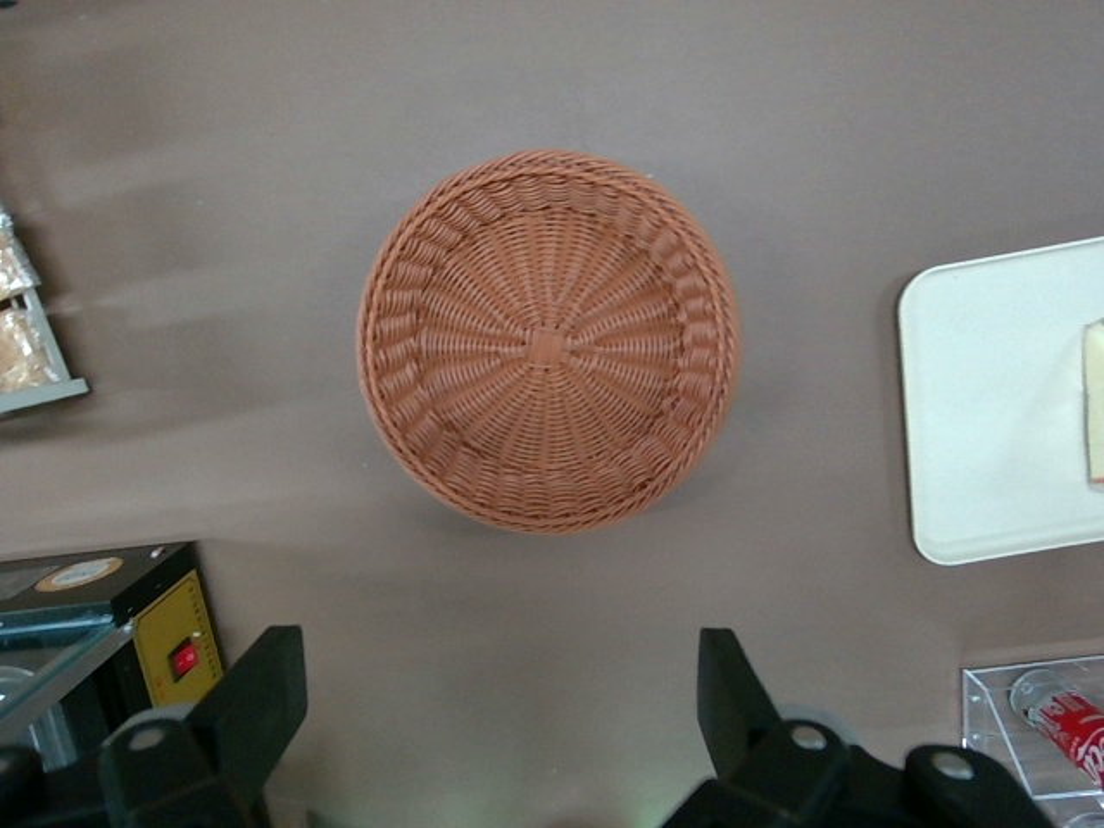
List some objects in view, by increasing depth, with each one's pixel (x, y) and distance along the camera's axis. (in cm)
black and yellow machine: [90, 642]; 47.6 cm
clear plastic food package: [25, 361]; 53.3 cm
gray display rack: [26, 301]; 53.3 cm
brown wicker basket: [549, 340]; 55.3 cm
white rectangular tray: [992, 383]; 56.8 cm
red soda can: [1044, 699]; 60.2 cm

